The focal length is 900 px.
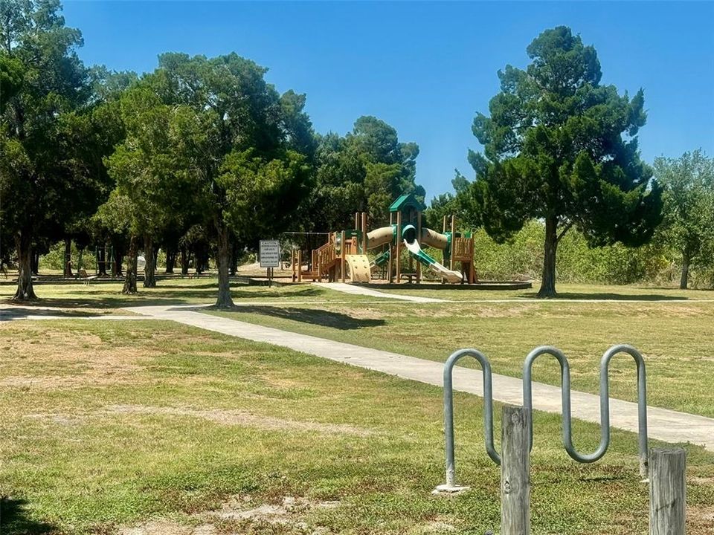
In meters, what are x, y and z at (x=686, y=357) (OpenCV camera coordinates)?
(6.41, 1.76, 17.41)

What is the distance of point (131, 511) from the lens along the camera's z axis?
600 centimetres

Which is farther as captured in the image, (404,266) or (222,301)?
(404,266)

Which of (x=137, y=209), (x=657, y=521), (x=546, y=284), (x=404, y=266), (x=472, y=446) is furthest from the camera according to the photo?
(x=404, y=266)

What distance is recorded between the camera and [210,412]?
33.0ft

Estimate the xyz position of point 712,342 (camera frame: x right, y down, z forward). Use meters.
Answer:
(8.36, 1.77, 21.05)

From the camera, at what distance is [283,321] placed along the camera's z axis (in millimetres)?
23391

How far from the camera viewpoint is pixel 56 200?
98.2 ft

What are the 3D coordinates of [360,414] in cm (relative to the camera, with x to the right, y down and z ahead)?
(4, 165, 1002)

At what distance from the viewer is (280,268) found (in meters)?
73.8

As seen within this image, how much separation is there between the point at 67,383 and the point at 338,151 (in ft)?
203

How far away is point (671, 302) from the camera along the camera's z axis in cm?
3447

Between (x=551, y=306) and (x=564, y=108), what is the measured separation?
12.8 metres

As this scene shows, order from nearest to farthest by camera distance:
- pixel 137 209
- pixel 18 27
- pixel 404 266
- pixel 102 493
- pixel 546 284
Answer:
pixel 102 493
pixel 137 209
pixel 18 27
pixel 546 284
pixel 404 266

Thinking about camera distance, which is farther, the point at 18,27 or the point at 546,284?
the point at 546,284

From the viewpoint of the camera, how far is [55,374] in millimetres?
12828

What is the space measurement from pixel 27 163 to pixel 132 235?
32.8ft

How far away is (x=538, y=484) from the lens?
683cm

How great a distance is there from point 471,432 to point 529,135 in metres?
32.6

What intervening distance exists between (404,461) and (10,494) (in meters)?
3.13

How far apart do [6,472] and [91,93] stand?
3043 centimetres

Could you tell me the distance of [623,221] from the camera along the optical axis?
127 ft

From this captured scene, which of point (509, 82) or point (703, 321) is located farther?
point (509, 82)
